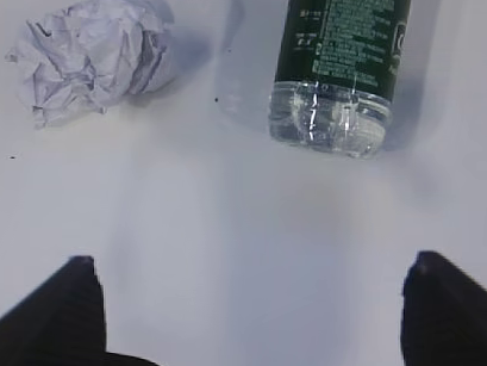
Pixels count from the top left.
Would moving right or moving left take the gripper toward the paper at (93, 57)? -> left
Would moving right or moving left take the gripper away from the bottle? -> left
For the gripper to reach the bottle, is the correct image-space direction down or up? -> up
